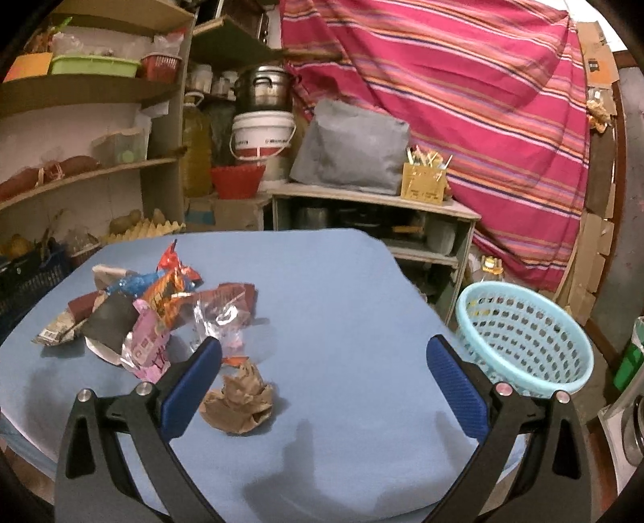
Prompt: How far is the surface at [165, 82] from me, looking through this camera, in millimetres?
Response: The distance between the lens and the surface at [165, 82] is 547 mm.

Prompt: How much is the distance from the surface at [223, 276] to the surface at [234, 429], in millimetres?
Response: The direct distance between the surface at [223, 276] and the surface at [234, 429] works out to 272 mm.

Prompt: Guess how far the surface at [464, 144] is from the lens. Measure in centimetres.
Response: The surface at [464, 144] is at a depth of 91.2 cm.

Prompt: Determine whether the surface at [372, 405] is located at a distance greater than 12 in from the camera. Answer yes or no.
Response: no

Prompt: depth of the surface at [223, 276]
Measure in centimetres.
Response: The surface at [223, 276] lies at roughly 37.7 cm from the camera.

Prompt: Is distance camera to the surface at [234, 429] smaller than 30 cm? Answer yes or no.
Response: yes

